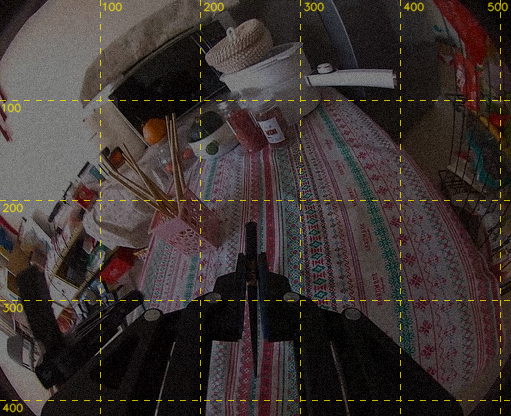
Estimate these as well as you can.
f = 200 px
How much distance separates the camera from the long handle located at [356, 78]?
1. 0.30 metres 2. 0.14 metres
1
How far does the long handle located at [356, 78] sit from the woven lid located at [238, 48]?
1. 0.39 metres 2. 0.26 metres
2
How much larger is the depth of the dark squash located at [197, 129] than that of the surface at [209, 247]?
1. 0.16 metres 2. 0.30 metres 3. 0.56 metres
1
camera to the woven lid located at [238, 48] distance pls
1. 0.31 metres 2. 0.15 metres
1
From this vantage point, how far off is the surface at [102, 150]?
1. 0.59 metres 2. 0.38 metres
1
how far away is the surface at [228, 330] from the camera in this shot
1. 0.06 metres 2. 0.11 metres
1
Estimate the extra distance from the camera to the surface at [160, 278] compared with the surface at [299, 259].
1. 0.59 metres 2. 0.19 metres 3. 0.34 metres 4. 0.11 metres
4
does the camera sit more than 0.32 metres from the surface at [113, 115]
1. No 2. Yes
2
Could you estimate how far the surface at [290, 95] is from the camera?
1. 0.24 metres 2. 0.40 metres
2
